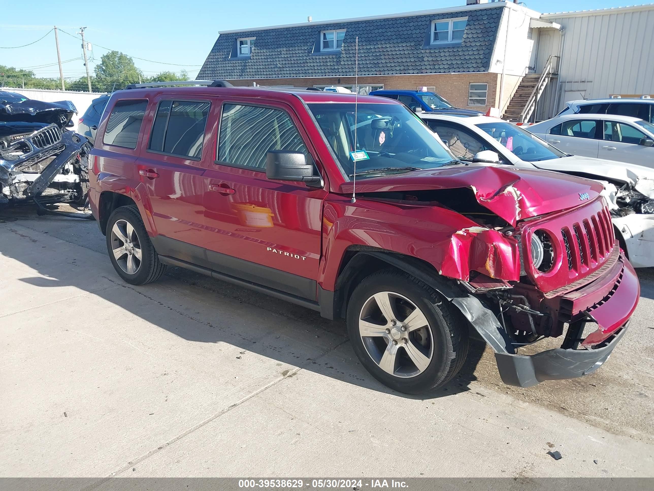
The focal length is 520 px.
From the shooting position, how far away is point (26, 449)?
9.64ft

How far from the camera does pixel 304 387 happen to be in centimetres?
357

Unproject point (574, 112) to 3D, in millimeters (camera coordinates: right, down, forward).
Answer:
(4936, -2646, 10438)

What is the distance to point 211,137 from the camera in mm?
4434

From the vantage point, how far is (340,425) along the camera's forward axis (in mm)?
3135

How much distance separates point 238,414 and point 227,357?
768 mm

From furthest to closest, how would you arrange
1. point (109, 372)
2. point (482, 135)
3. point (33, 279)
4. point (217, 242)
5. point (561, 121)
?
point (561, 121), point (482, 135), point (33, 279), point (217, 242), point (109, 372)

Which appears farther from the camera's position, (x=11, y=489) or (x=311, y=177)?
(x=311, y=177)

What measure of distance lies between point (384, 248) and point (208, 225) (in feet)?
6.05

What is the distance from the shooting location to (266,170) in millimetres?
3609

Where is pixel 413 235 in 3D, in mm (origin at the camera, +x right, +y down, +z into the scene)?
(515, -61, 3098)

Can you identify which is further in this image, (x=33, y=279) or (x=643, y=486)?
(x=33, y=279)

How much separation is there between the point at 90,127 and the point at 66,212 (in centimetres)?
486

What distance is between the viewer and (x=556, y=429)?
3.09 metres

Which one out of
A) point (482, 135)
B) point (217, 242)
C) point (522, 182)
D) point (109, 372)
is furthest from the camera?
point (482, 135)

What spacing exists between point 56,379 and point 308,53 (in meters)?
26.0

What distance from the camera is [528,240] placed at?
2.90m

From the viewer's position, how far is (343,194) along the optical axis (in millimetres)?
3555

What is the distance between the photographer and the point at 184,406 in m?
3.35

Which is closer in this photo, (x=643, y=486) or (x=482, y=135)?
(x=643, y=486)

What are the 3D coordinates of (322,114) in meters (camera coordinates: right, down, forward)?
(-0.04, -0.99, 3.96)

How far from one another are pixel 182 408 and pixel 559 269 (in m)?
2.45

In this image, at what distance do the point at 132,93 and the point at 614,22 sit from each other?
23.2m
